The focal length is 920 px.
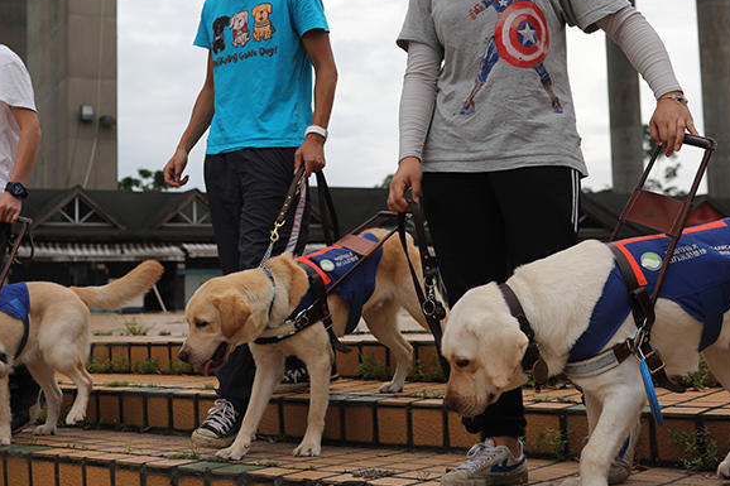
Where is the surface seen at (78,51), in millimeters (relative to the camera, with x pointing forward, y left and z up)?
(20009, 6410, 4297)

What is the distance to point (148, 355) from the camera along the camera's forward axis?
6.00 m

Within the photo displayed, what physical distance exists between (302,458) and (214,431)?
47cm

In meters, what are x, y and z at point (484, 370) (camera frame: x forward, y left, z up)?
(2.53, -0.32, -0.34)

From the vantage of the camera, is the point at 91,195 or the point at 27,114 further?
the point at 91,195

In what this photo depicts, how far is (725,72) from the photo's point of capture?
2889 centimetres

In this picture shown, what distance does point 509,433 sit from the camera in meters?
2.99

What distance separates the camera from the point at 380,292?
14.8 feet

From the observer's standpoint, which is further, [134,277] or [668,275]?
[134,277]

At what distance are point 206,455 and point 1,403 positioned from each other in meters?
1.10

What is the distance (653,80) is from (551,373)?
0.93 metres

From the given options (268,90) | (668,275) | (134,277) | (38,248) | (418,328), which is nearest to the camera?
(668,275)

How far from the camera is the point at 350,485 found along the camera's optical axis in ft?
10.2

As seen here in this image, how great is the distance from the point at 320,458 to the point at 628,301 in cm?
156

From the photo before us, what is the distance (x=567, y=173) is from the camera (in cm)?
287

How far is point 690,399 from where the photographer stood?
12.1 ft

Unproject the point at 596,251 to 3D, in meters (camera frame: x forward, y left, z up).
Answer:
(2.69, -0.66, -0.02)

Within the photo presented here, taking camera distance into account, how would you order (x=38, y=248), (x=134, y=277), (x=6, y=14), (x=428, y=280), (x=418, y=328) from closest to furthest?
(x=428, y=280) → (x=134, y=277) → (x=418, y=328) → (x=38, y=248) → (x=6, y=14)

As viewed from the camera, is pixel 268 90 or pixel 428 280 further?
pixel 268 90

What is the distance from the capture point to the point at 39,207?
17519 millimetres

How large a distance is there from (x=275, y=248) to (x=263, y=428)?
0.86 meters

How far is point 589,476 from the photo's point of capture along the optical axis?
256 centimetres

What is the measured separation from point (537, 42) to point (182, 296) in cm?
1714
